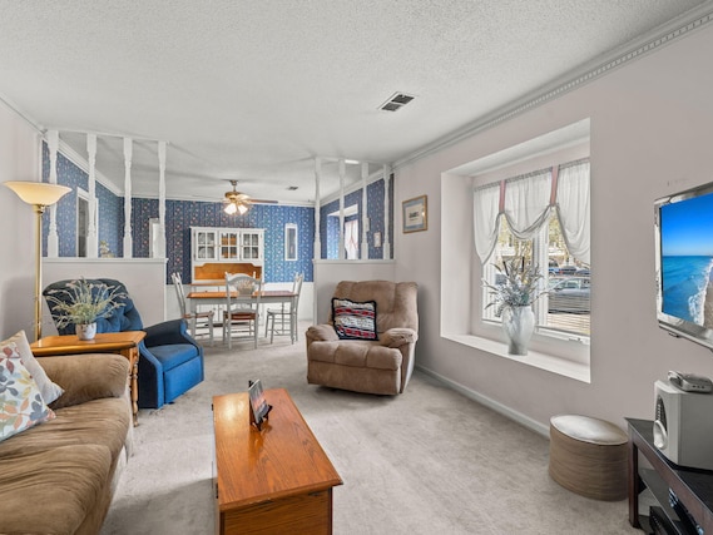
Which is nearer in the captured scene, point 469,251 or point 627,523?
point 627,523

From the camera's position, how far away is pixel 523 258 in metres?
3.46

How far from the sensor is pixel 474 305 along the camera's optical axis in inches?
164

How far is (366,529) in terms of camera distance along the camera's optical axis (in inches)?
69.5

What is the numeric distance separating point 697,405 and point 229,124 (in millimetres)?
3851

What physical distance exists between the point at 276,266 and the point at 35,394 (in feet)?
21.9

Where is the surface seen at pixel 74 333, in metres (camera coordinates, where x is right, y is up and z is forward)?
(-2.40, -0.57, 3.30)

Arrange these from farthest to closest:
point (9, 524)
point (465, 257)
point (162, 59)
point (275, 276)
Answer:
point (275, 276) → point (465, 257) → point (162, 59) → point (9, 524)

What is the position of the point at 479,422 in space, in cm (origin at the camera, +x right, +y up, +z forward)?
(94, -119, 296)

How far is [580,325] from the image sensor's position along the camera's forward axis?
306 cm

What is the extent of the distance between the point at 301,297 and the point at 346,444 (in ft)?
19.0

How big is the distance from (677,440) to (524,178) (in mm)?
2498

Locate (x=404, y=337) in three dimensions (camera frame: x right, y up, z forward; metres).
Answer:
(0.43, -0.63, 3.49)

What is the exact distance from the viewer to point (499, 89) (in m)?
2.86

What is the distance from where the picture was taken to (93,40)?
7.51ft

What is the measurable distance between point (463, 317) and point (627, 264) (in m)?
2.04

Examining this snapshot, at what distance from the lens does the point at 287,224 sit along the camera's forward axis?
336 inches

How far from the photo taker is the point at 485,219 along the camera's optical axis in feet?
12.9

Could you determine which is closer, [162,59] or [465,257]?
[162,59]

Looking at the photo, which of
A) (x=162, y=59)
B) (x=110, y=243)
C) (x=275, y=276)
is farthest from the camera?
(x=275, y=276)

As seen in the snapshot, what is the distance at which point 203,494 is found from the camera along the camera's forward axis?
2.04 metres

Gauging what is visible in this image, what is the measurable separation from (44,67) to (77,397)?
7.24 ft

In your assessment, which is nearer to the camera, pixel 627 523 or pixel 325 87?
pixel 627 523
